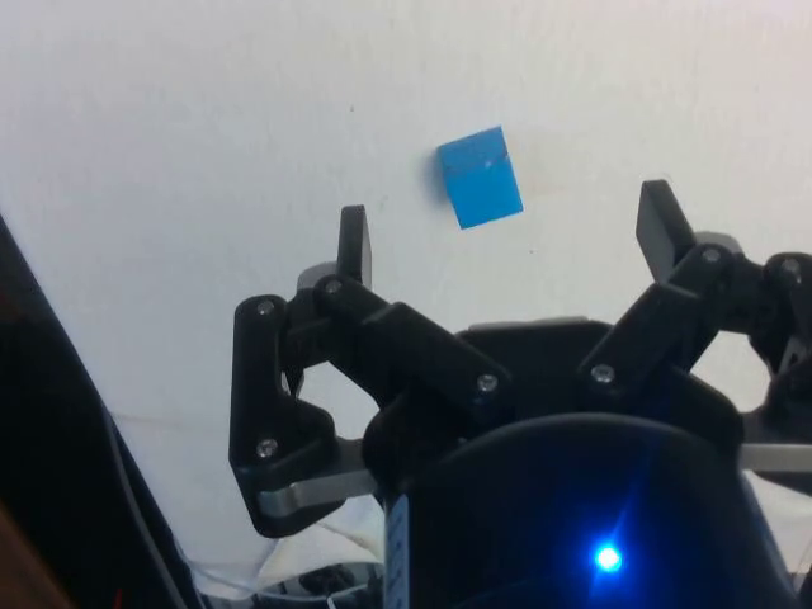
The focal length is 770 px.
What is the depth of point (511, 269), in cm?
68.3
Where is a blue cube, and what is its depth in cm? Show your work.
Position in the image: (480, 176)
Edge pixels: (467, 138), (491, 219)
Span in pixels = sqrt((491 - 467)^2 + (219 - 138)^2) = 84 px
Real span: about 6.5 cm
Depth = focal length * real span / span in pixels = 770 * 6.5 / 84 = 59.6 cm
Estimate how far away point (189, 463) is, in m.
0.84
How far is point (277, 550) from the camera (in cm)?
94.4
